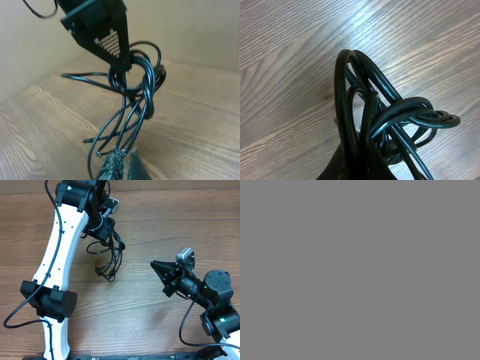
* **the desk at <238, 133> range from camera:** 39.2 centimetres
* **distance camera to point <202, 32>:** 57.1 centimetres
* **camera depth of point <236, 178>:** 32.4 centimetres
* **depth gap point <111, 104> vs point <178, 176>:** 25.3 centimetres
* **depth at point <68, 155>:** 48.8 centimetres
